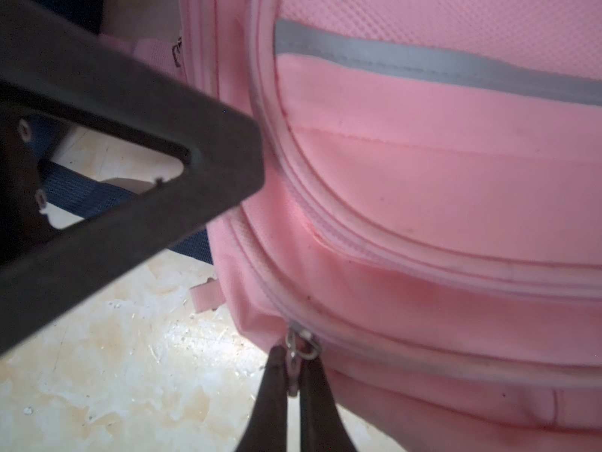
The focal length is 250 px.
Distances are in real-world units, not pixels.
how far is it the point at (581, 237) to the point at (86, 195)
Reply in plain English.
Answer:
About 9.7 inches apart.
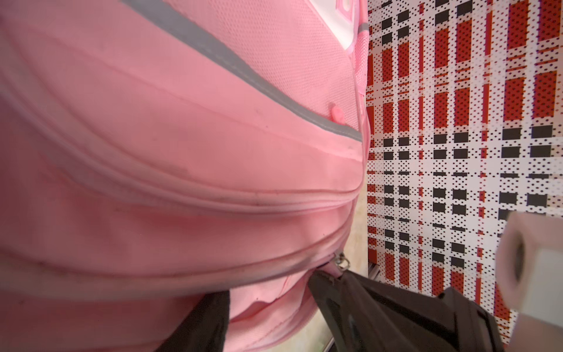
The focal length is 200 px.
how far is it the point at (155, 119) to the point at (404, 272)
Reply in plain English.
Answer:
About 24.4 inches apart.
